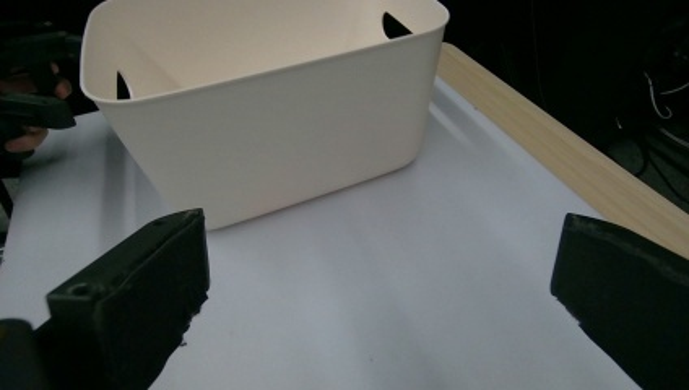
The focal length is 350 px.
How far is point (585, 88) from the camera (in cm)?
116.5
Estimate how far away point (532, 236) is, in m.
0.31
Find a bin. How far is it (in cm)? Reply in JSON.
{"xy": [277, 155], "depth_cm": 27.5}
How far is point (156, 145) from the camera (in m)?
0.23
